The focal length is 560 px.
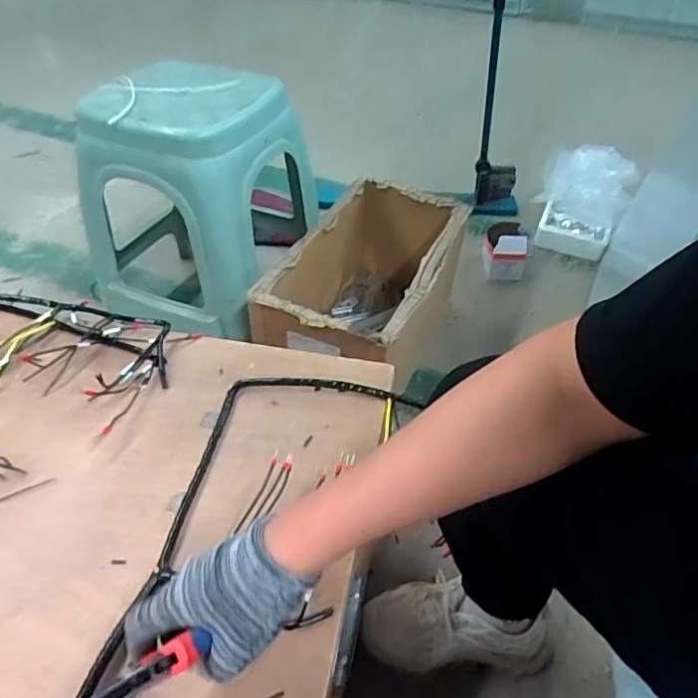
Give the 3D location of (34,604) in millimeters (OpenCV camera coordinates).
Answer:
(-281, 228, 502)

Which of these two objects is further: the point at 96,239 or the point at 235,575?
the point at 96,239

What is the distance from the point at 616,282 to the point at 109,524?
4.211ft

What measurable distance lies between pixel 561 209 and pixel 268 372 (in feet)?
3.531

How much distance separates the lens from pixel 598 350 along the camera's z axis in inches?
14.37

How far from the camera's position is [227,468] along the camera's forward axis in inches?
23.37

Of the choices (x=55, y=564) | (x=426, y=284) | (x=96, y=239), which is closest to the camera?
(x=55, y=564)

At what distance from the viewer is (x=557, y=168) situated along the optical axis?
1465 mm

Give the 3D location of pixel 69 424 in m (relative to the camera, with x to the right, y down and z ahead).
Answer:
(-0.323, 0.087, 0.649)

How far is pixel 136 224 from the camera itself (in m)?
1.512

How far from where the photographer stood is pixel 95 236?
102.6cm

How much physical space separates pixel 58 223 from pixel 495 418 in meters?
1.454

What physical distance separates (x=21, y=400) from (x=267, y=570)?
1.505 ft

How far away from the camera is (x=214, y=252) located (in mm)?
938

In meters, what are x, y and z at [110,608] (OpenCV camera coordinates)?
(-0.212, 0.231, 0.500)

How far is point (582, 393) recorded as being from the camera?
1.206 feet

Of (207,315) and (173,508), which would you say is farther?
(207,315)

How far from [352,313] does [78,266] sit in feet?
2.158

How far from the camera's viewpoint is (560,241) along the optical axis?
142.5cm

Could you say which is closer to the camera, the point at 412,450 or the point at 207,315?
the point at 412,450

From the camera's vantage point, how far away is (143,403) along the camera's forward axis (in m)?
0.665

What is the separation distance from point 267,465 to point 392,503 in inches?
9.73

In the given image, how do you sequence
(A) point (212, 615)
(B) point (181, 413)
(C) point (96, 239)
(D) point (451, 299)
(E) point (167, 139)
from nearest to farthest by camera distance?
(A) point (212, 615) < (B) point (181, 413) < (E) point (167, 139) < (C) point (96, 239) < (D) point (451, 299)
